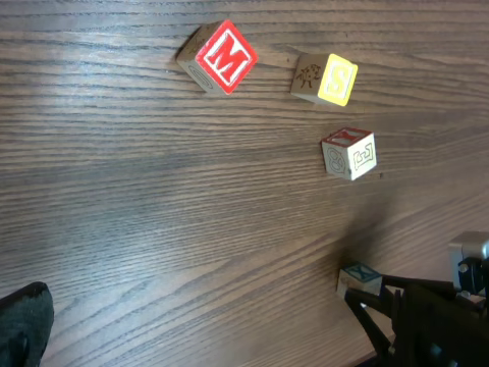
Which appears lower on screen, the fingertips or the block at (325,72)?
The fingertips are lower in the image.

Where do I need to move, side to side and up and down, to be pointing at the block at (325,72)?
It needs 3 inches to the right and 2 inches up.

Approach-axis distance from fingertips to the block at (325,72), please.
6 inches along the approach axis.

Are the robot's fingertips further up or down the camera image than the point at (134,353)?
The robot's fingertips are further up in the camera image.

